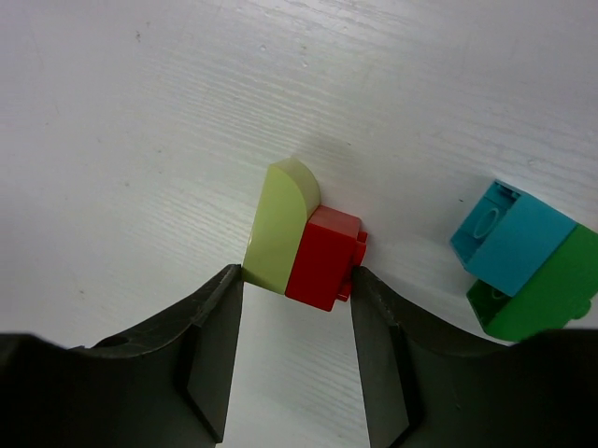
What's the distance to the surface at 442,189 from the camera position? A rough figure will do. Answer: 15 cm
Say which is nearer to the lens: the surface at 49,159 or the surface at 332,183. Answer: The surface at 332,183
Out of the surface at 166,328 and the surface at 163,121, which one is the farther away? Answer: The surface at 163,121
